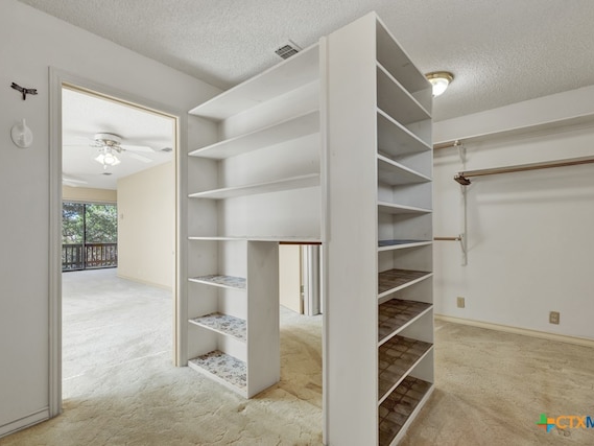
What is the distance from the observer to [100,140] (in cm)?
386

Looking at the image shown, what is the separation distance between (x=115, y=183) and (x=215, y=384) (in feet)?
24.3

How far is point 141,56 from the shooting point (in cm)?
226

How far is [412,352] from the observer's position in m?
1.94

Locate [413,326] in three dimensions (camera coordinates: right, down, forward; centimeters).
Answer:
(86, 76, 212)

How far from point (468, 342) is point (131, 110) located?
4326mm

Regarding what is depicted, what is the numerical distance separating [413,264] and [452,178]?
1.91m

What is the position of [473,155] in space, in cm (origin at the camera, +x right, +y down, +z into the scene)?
(209, -80, 341)

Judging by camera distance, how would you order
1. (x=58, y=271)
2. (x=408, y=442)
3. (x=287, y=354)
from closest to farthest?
(x=408, y=442) → (x=58, y=271) → (x=287, y=354)

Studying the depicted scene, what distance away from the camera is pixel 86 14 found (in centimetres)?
182

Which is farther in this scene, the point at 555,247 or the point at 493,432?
the point at 555,247

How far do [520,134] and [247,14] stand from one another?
118 inches

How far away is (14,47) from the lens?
5.60 feet

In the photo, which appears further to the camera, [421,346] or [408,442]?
[421,346]

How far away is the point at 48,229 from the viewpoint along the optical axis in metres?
1.83

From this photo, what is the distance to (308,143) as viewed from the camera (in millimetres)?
2119

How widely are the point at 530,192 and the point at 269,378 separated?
10.6 ft

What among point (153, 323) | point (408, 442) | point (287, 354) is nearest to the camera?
point (408, 442)

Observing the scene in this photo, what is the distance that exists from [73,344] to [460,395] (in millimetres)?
3561

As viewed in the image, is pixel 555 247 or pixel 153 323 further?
pixel 153 323

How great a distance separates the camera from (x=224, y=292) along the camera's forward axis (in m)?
2.66

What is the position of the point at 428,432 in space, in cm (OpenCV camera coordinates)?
(75, 120, 164)

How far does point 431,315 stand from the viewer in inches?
81.1
